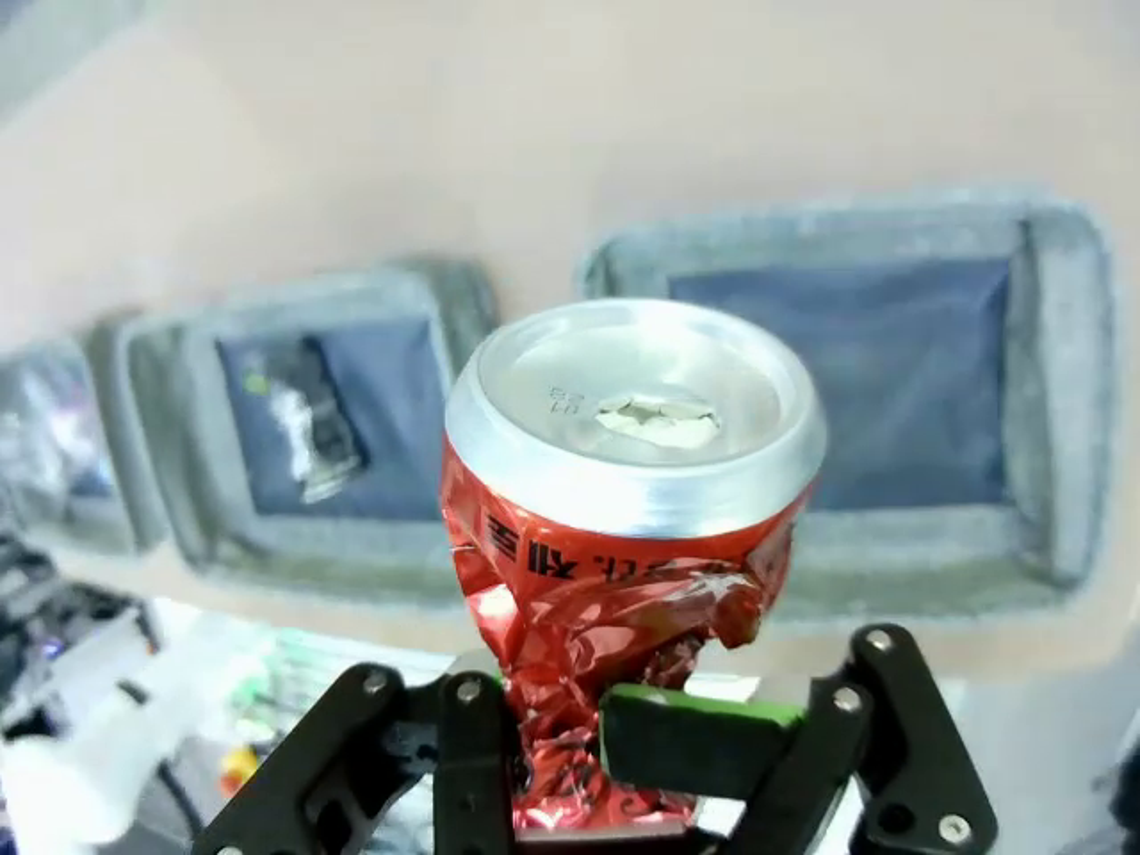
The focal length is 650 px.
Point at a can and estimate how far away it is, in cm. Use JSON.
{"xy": [635, 446], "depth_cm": 10.6}
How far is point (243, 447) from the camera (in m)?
0.503
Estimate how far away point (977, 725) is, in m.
1.308
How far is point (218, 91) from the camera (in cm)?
41.6
